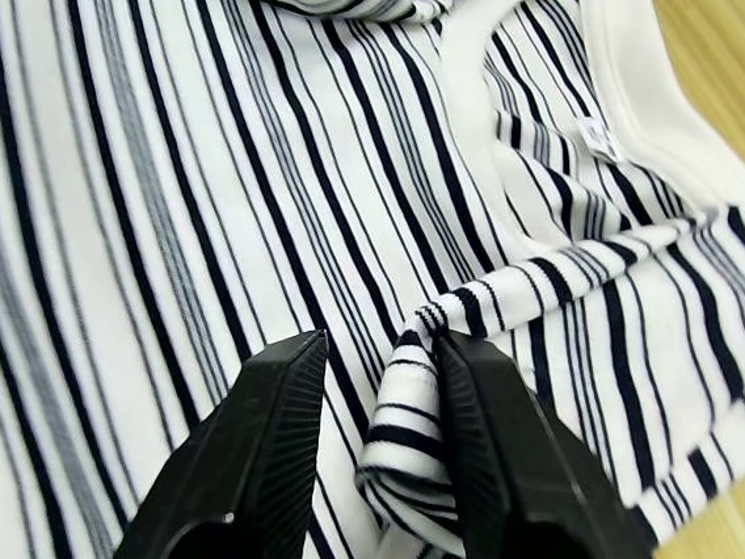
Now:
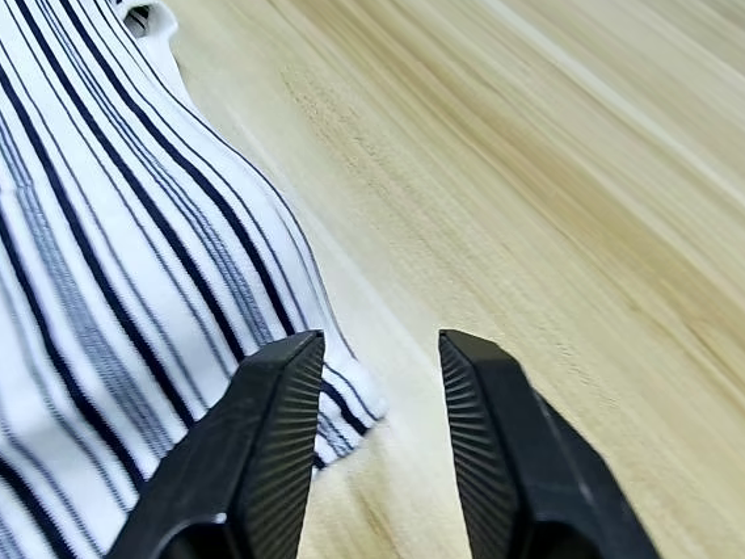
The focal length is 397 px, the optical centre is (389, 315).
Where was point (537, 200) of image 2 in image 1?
out of view
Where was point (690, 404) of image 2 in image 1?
out of view
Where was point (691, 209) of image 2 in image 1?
out of view
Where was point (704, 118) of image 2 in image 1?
out of view
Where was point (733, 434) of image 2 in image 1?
out of view
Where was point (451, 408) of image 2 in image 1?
on the gripper
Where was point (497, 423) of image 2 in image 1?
on the gripper
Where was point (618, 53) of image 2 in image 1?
out of view
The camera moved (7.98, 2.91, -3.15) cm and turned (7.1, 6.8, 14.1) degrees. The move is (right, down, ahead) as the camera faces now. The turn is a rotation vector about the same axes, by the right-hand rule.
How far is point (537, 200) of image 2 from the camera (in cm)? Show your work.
Same point in image 1: out of view, so can't triangulate
Estimated depth ≈ 19.6 cm
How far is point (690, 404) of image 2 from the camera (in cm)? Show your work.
Same point in image 1: out of view, so can't triangulate
Estimated depth ≈ 15.6 cm
